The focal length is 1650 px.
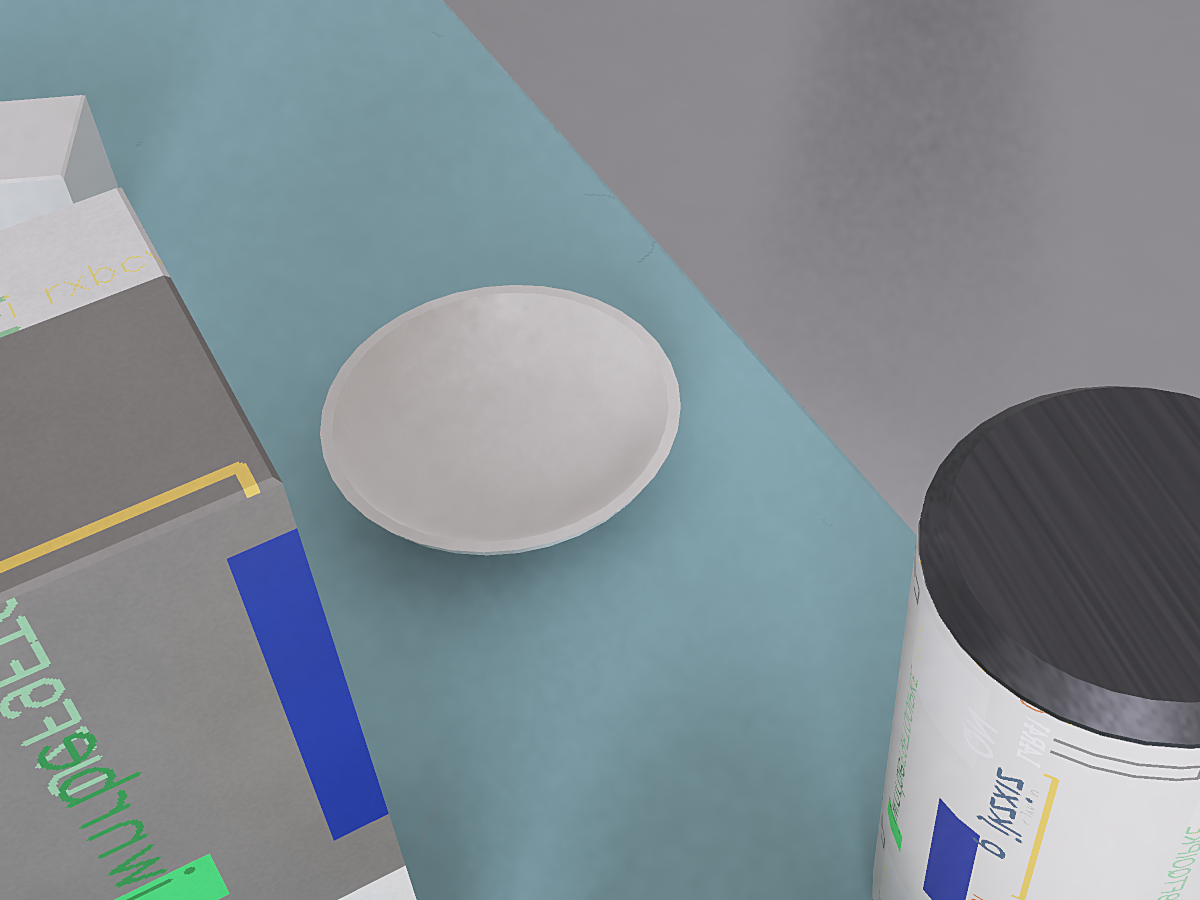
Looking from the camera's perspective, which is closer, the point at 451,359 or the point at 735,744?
the point at 735,744

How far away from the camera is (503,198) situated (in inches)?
19.18

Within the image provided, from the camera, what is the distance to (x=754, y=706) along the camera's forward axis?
367 millimetres

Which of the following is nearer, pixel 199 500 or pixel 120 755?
pixel 199 500

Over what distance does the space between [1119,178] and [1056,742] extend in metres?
1.52

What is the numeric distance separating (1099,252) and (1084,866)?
140.7cm

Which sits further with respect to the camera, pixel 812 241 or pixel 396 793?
pixel 812 241

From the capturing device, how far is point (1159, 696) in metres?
0.22

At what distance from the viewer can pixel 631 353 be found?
0.42 metres

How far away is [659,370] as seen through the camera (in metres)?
0.41

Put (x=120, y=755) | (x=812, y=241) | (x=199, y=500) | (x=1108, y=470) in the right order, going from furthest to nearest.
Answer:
(x=812, y=241), (x=1108, y=470), (x=120, y=755), (x=199, y=500)

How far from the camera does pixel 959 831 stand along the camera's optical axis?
0.867 feet

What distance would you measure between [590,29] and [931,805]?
5.530ft

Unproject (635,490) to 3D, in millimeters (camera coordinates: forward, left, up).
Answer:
(386, -8, -9)

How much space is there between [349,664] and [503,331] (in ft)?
0.34

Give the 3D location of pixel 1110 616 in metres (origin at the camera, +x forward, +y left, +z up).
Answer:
(0.231, -0.071, -0.023)

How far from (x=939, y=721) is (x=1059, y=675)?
3.1cm

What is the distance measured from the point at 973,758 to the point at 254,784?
10.6 centimetres

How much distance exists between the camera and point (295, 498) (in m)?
0.41

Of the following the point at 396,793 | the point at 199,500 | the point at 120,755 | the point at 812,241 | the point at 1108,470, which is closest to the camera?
the point at 199,500

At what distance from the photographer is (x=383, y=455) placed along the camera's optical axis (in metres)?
0.41

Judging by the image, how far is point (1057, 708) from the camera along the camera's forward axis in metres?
0.23

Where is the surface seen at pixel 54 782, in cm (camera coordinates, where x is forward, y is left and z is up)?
(21.1, 7.0, -4.2)
